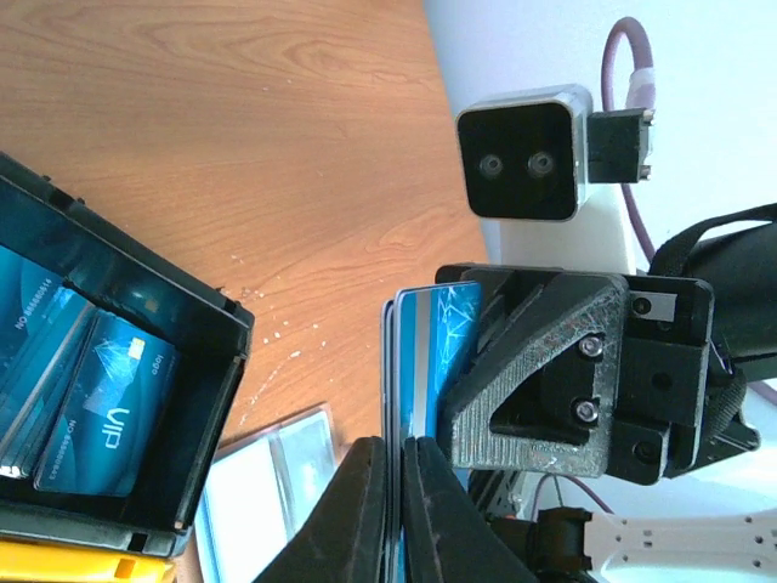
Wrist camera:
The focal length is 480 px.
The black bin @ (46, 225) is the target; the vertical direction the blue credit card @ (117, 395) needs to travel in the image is up.
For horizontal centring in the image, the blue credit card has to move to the right.
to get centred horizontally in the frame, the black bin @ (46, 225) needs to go right.
